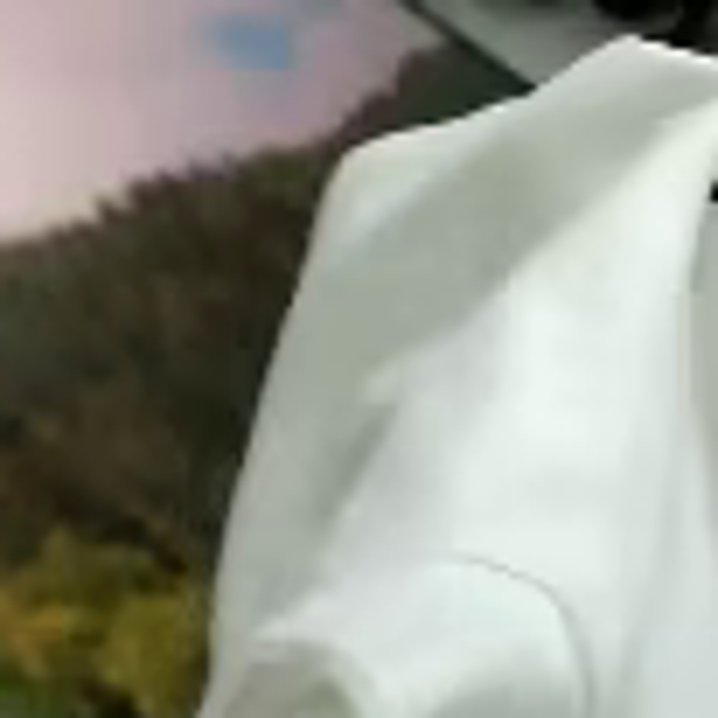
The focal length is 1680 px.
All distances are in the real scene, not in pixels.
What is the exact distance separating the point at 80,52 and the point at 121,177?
0.322 feet

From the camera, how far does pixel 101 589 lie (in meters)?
0.734

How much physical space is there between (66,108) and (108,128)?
0.99 inches

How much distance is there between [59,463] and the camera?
0.776m

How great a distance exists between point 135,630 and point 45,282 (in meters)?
0.206

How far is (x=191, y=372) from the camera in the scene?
84.6cm

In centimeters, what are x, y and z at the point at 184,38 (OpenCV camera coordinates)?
(-10.3, -18.8, 101.4)

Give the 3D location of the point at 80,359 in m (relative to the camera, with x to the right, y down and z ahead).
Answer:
(-0.136, 0.000, 0.824)

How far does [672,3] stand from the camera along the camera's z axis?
1240 mm

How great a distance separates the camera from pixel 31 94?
92.9 centimetres

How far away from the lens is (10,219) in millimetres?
862

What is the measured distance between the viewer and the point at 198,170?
0.939 metres

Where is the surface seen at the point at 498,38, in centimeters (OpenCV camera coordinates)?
(9.2, -21.2, 114.2)

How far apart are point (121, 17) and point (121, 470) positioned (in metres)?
0.332

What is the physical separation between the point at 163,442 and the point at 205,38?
31.5 centimetres

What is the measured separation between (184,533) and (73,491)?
0.180 ft

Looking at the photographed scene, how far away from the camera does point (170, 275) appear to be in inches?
34.79

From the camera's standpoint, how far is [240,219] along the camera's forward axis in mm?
927
